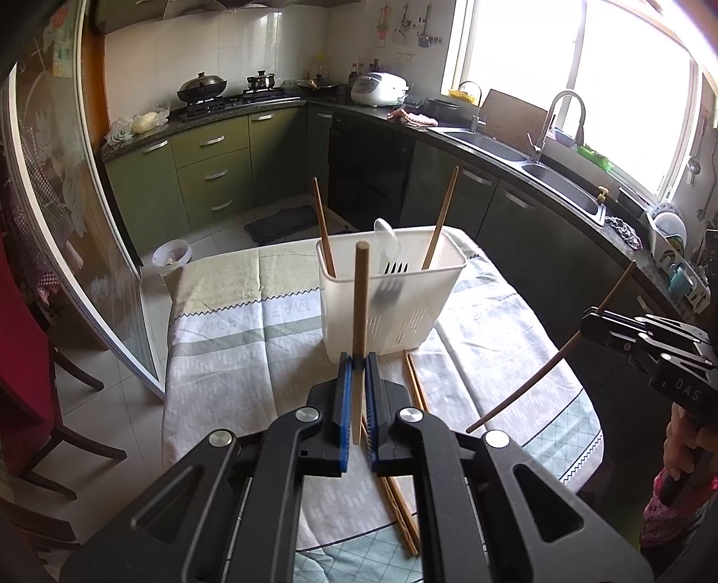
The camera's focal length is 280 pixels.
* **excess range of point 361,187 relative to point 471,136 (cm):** 29.0
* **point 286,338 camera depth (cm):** 36.8
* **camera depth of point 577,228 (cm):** 65.1
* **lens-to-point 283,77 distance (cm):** 161.0
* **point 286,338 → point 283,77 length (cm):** 219.7
